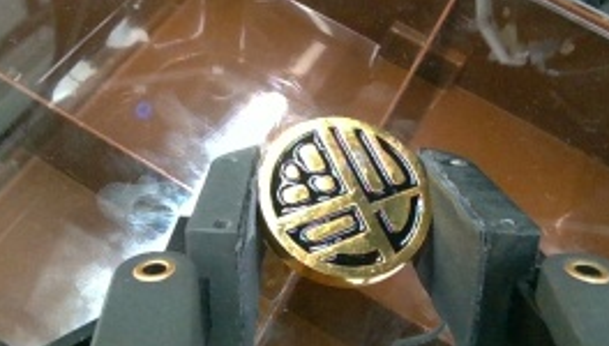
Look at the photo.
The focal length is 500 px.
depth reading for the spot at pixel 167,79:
0.203 m
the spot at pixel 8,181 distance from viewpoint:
0.173 m
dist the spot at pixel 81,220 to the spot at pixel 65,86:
0.058 m
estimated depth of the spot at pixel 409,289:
0.175 m
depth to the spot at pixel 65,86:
0.194 m
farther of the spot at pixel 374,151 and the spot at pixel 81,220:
the spot at pixel 81,220
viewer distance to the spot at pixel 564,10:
0.172 m
